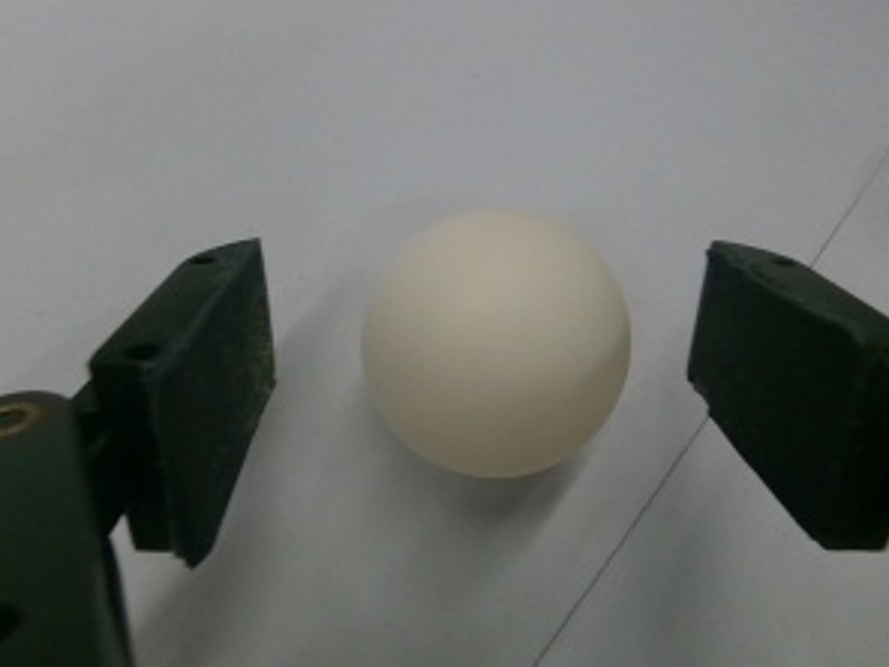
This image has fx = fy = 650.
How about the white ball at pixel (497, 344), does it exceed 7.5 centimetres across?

no

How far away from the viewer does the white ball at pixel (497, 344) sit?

Somewhere near 8.2 centimetres.

